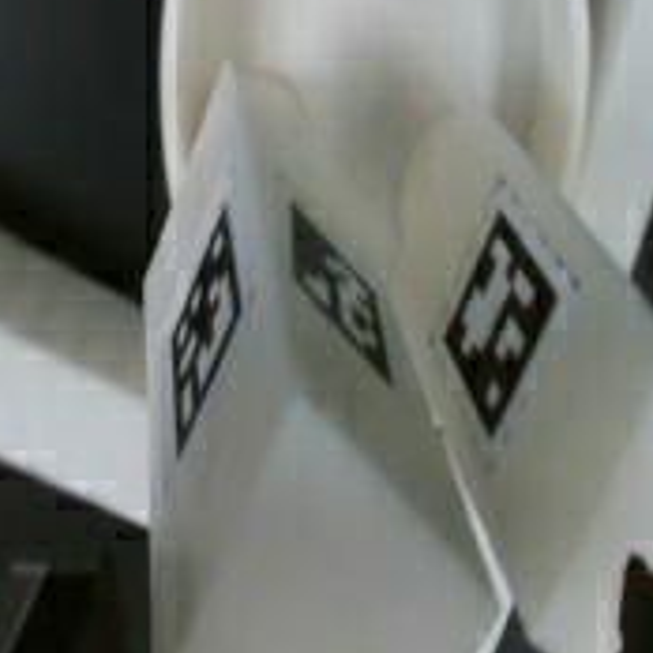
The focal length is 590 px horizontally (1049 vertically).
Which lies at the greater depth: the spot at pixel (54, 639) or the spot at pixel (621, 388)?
The spot at pixel (621, 388)
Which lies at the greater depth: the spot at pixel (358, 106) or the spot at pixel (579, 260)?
The spot at pixel (358, 106)
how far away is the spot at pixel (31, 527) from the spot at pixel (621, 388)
17.1 centimetres
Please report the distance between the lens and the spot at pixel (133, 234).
17.1 centimetres
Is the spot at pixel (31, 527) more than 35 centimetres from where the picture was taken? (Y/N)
N
